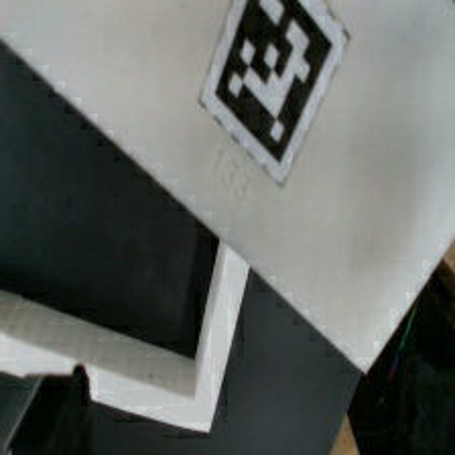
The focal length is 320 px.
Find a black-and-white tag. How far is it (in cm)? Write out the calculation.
Pixel: (273, 63)
Opposite edges: (215, 53), (320, 101)
Apparent size = √((320 - 215)² + (101 - 53)²) = 115 px
True size ≈ 2.6 cm
Distance = focal length · true size / apparent size = 320 · 2.6 / 115 = 7.2 cm
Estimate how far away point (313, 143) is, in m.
0.080
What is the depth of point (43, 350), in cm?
25.7
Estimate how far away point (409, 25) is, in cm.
7.3
